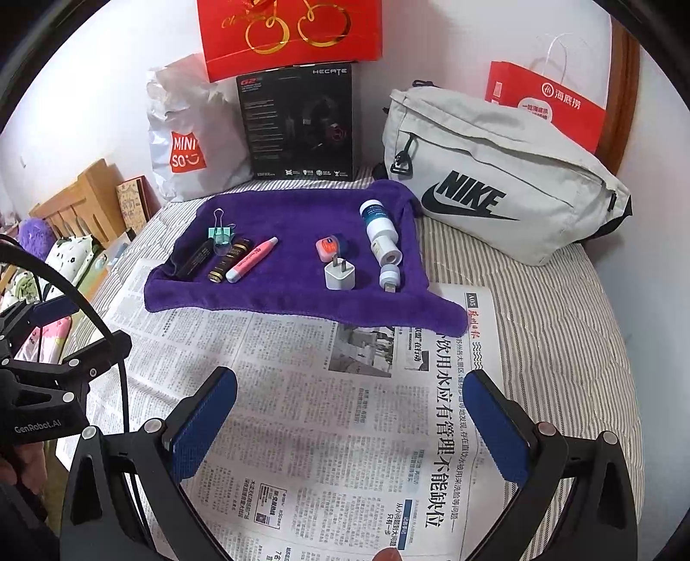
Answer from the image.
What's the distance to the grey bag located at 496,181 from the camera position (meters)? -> 0.287
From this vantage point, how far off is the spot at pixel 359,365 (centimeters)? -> 24.7
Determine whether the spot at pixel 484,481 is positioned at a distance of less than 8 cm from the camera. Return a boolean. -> false
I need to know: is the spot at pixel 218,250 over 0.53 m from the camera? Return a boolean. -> false
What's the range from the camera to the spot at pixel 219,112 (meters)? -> 0.355
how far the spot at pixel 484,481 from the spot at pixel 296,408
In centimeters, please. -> 18.2
